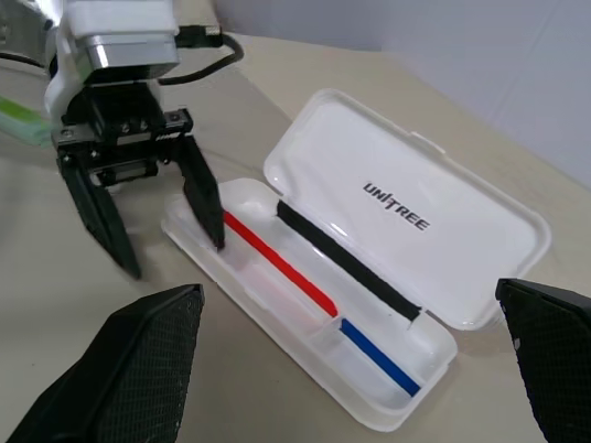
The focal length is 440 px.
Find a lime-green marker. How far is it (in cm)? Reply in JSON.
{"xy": [9, 114], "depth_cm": 31.5}
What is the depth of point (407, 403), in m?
0.235
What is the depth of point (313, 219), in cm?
30.0
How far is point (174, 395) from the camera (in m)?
0.082
